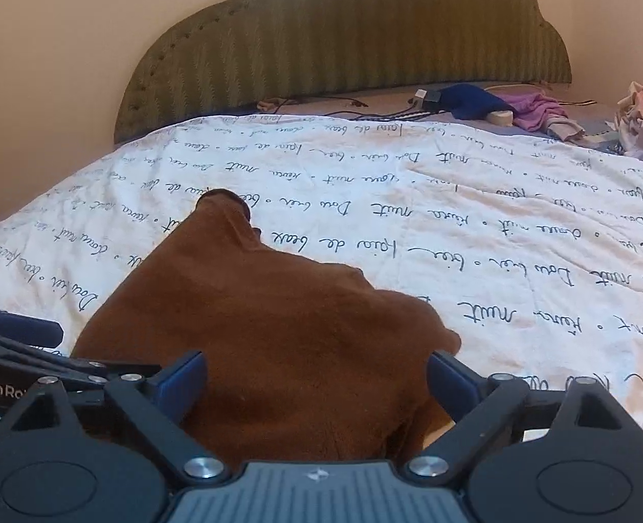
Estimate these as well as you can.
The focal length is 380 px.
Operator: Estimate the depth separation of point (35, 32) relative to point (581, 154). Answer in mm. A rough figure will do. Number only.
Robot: 200
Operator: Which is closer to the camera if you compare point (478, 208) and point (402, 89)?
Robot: point (478, 208)
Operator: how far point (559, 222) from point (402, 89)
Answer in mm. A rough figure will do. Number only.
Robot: 998
